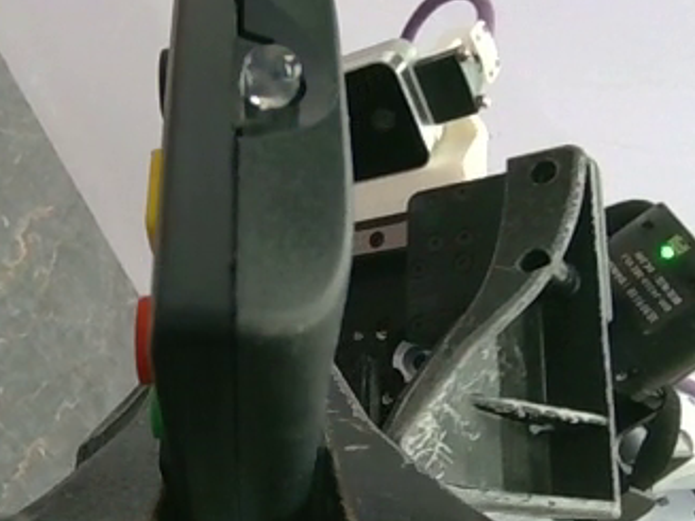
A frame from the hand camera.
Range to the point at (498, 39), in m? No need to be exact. 0.80 metres
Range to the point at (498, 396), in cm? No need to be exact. 20 centimetres
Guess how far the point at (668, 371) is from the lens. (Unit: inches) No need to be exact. 12 inches
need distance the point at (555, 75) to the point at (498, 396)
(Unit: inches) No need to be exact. 25 inches
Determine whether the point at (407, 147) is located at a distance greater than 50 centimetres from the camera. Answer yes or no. no
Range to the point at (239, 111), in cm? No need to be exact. 6 centimetres
